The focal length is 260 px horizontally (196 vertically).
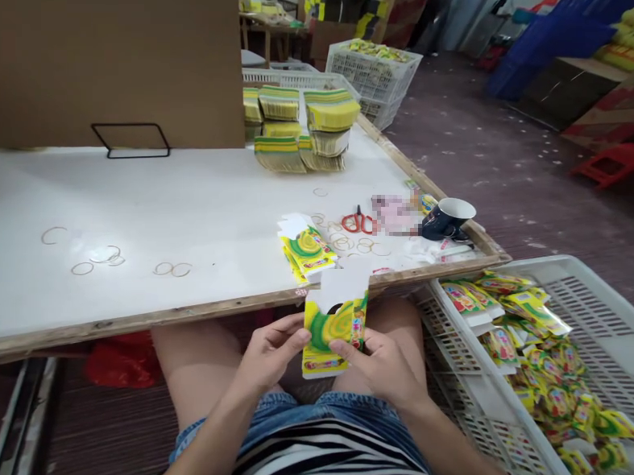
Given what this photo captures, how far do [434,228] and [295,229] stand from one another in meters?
0.299

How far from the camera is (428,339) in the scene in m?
0.601

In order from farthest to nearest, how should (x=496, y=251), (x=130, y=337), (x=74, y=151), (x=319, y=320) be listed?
(x=130, y=337)
(x=74, y=151)
(x=496, y=251)
(x=319, y=320)

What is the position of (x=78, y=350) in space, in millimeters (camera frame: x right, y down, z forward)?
(-821, 515, 806)

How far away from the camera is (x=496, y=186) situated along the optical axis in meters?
1.979

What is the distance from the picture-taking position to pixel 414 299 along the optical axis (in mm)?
640

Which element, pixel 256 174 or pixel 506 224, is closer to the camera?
pixel 256 174

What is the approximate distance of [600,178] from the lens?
2167 millimetres

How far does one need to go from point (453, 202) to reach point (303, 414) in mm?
562

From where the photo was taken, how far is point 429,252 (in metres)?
0.542

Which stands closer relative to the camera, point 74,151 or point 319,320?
point 319,320

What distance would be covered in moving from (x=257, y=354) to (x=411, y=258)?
1.287 feet

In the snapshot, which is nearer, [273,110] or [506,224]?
[273,110]

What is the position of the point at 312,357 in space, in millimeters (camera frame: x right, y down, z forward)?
(-5, 180, 279)

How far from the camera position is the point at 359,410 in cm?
37.5

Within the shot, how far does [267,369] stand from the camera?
9.87 inches

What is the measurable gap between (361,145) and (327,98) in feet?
0.854

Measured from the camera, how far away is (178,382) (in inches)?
15.19

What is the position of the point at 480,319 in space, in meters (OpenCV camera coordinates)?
(0.324, 0.217, 0.512)

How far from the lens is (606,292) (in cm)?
62.4

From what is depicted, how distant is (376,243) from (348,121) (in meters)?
0.338

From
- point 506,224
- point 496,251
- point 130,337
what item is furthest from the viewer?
point 506,224

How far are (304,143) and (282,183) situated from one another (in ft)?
0.534
